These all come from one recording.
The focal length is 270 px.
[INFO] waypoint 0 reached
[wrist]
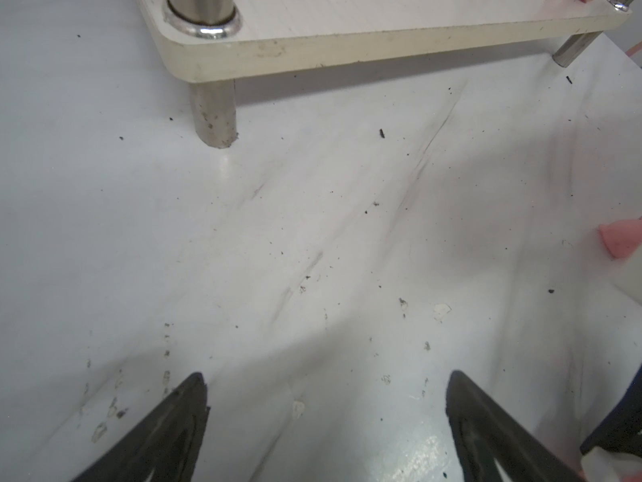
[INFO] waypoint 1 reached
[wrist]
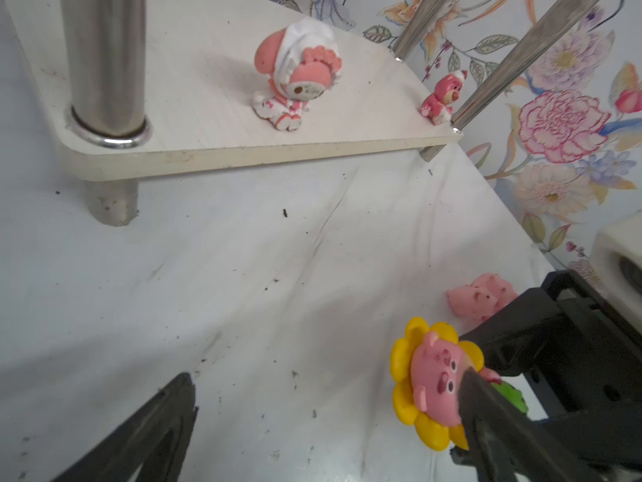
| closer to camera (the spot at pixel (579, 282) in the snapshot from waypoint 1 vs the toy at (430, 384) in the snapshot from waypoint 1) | the toy at (430, 384) in the snapshot from waypoint 1 |
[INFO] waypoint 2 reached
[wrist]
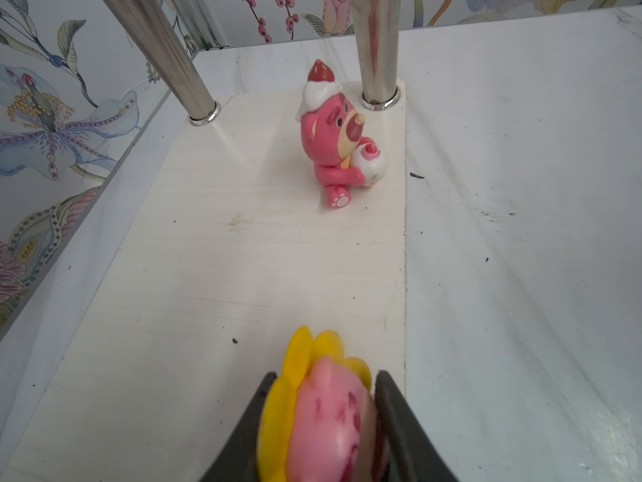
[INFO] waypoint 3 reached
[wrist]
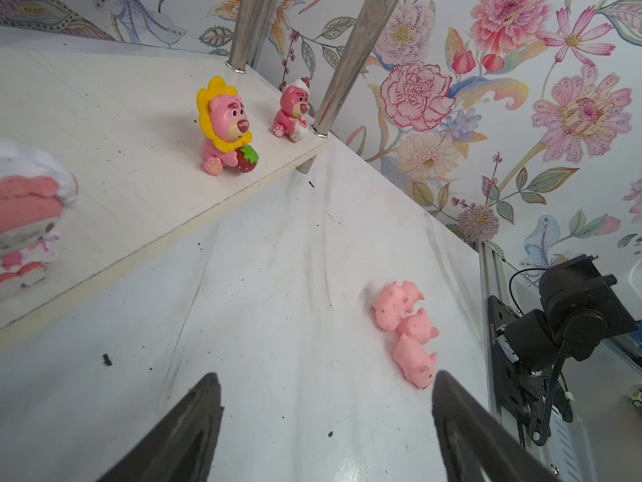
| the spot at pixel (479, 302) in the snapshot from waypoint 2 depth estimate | 19 centimetres |
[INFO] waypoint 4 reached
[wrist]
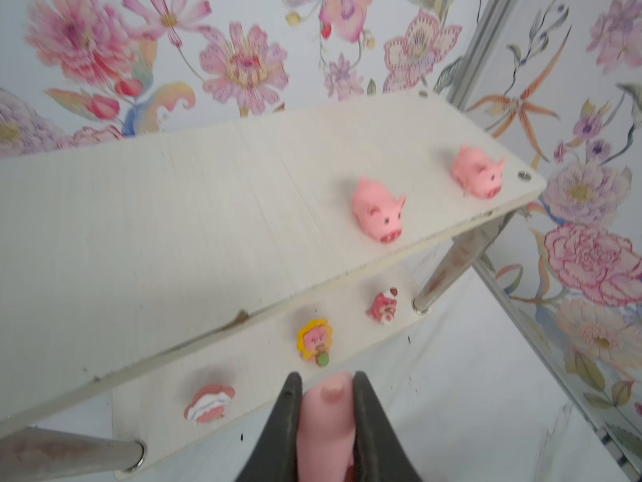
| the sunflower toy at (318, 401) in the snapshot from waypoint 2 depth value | 8 centimetres |
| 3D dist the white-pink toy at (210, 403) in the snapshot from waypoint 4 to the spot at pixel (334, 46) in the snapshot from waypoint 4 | 56 centimetres |
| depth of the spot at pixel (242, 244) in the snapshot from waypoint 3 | 29 centimetres |
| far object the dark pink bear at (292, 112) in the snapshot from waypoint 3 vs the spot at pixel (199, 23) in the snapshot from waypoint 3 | the spot at pixel (199, 23) in the snapshot from waypoint 3 |
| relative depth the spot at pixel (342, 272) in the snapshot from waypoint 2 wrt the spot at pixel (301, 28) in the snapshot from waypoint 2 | -31 centimetres |
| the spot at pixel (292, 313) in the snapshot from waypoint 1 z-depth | 20 centimetres |
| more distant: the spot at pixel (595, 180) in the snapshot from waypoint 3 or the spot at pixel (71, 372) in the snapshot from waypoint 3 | the spot at pixel (595, 180) in the snapshot from waypoint 3 |
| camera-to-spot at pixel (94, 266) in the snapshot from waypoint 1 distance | 15 centimetres |
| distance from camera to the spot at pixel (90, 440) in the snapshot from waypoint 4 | 27 centimetres |
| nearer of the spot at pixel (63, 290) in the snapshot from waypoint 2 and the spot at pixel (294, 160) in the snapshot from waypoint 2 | the spot at pixel (294, 160) in the snapshot from waypoint 2 |
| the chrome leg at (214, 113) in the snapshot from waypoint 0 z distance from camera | 15 centimetres |
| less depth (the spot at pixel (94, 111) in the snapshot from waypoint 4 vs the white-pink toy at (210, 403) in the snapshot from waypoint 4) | the white-pink toy at (210, 403) in the snapshot from waypoint 4 |
